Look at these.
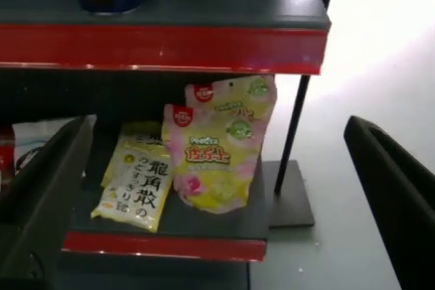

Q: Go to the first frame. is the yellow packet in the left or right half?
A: Left
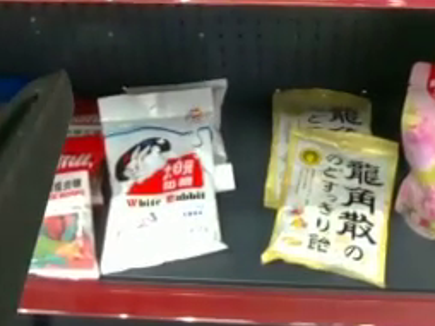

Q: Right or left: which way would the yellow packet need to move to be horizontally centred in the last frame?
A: Left
